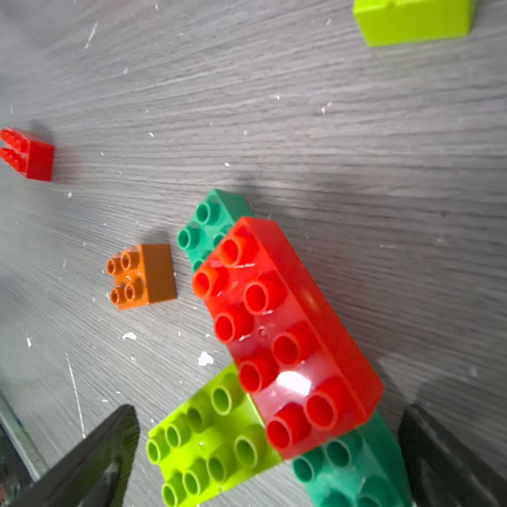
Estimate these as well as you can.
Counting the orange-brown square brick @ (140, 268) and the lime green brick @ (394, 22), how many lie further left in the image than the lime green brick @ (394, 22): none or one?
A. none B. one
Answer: B
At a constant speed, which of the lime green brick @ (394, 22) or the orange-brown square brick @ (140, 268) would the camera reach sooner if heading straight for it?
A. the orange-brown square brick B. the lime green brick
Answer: B
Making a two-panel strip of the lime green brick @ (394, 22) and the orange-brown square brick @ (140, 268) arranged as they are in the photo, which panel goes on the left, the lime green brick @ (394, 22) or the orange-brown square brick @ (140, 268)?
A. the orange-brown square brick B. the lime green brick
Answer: A
